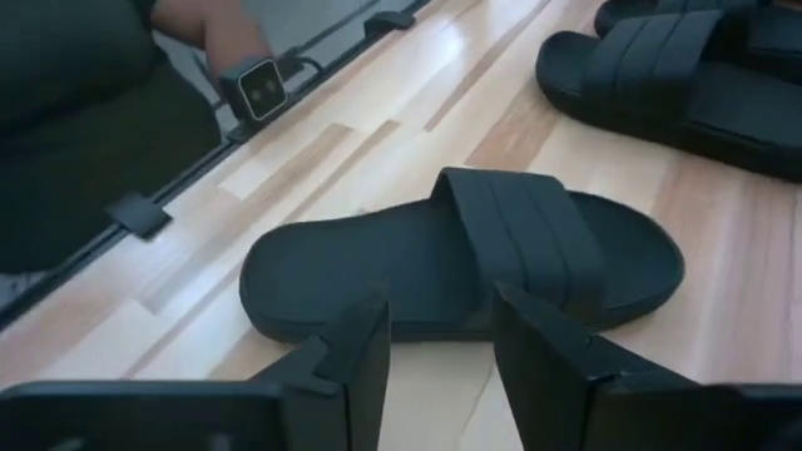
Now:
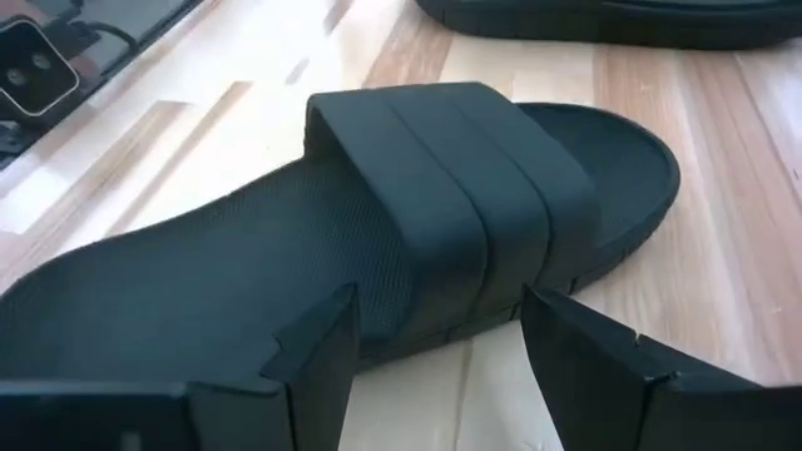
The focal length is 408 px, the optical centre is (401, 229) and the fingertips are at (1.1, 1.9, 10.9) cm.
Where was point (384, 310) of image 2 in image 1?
[458, 307]
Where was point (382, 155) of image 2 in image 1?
[477, 219]
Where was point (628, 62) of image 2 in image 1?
[697, 173]
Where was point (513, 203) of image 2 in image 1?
[546, 263]
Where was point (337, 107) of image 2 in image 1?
[458, 177]
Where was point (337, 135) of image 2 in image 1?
[454, 195]
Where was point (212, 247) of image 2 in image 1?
[363, 244]
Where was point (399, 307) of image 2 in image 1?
[465, 307]
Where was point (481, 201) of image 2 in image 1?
[527, 257]
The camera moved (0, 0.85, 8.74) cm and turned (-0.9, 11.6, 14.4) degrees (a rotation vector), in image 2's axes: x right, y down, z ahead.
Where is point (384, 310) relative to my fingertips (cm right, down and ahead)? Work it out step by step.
In image 1: (458, 307)
Lens distortion: small
Corrected for the turn = (458, 307) rotated by (0.9, -11.6, -14.4) degrees = (392, 293)
Shift in y = 293 - 310 = -17 px
Pixels from centre = 293 - 229 = 64 px
Depth = (focal length · move down - pixels from centre · move ahead) / shift = (408 · 0.85 - 64 · 8.74) / (-17) = (346.8 - 559.36) / (-17) = -212.56 / (-17) = 12.5 cm
Right of the camera = (x - centre x) · depth / focal length = (384 - 401) · 12.5 / 408 = -0.5 cm
Down from the camera = (y - centre y) · depth / focal length = (310 - 229) · 12.5 / 408 = 2.5 cm
From the fingertips = (right, down, depth) - fingertips = (-0.5, 2.5, 12.5) - (1.1, 1.9, 10.9) = (-1.6, 0.6, 1.6) cm
Would closing now pinch that exact spot? maybe
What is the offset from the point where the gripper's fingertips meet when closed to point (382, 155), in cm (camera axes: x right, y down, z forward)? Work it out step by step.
In image 1: (477, 219)
Lens distortion: small
Corrected for the turn = (477, 219) rotated by (0.9, -11.6, -14.4) degrees = (389, 205)
Shift in y = 205 - 155 = 50 px
Pixels from centre = 205 - 229 = -24 px
Depth = (focal length · move down - pixels from centre · move ahead) / shift = (408 · 0.85 - (-24) · 8.74) / 50 = (346.8 - (-209.76)) / 50 = 556.56 / 50 = 11.1 cm
Right of the camera = (x - centre x) · depth / focal length = (382 - 401) · 11.1 / 408 = -0.5 cm
Down from the camera = (y - centre y) · depth / focal length = (155 - 229) · 11.1 / 408 = -2.0 cm
From the fingertips = (right, down, depth) - fingertips = (-0.5, -2.0, 11.1) - (1.1, 1.9, 10.9) = (-1.6, -3.9, 0.2) cm
Would closing now pinch that exact spot? no
